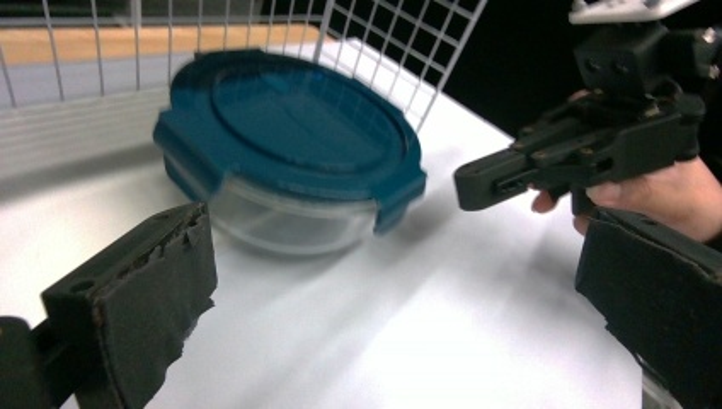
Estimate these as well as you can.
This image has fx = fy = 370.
does the teal clip-on lid seen at (290, 126) sit further than 10cm away from the lens
Yes
does the spot at pixel (252, 65) sit further than 60cm away from the lens
No
does the spot at pixel (503, 372) sit further than 10cm away from the lens
Yes
